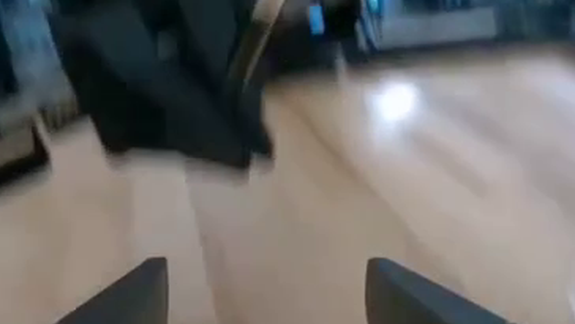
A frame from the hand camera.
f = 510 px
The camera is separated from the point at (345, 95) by 0.595 m.
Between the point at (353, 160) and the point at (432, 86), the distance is 0.214 m.
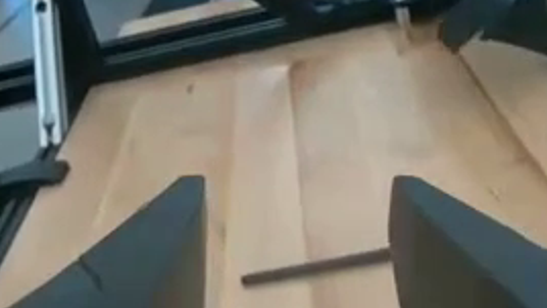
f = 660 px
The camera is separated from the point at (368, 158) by 0.431 m.
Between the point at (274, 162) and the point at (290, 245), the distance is 0.089 m.
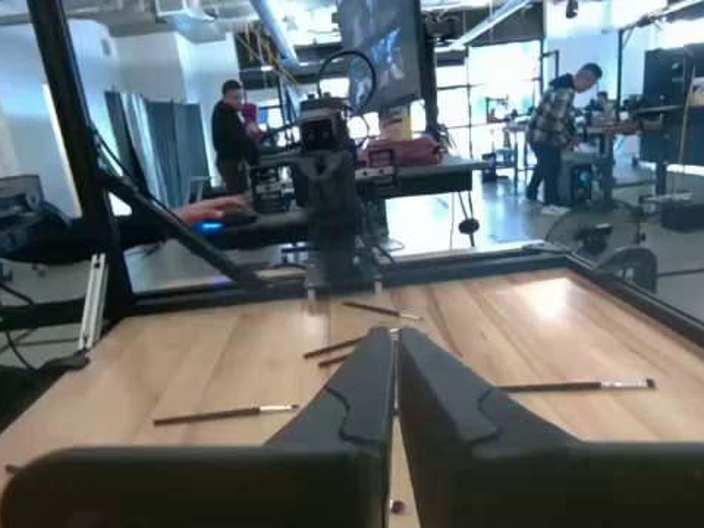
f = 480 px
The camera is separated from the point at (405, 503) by 0.331 m.
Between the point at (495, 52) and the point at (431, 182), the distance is 4.112 m.
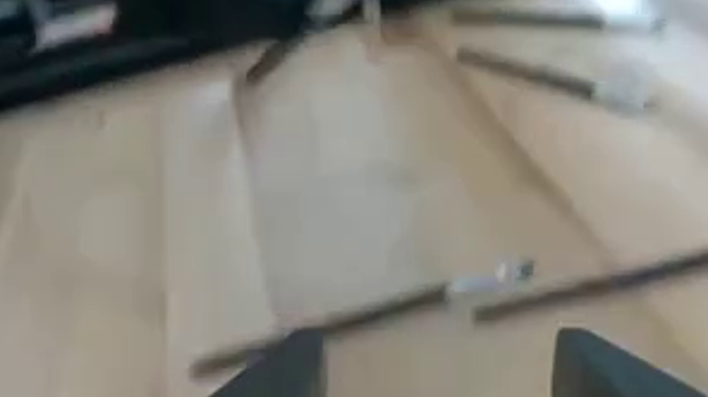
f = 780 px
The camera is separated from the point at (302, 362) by 0.090 m.
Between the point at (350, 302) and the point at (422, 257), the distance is 0.038 m.
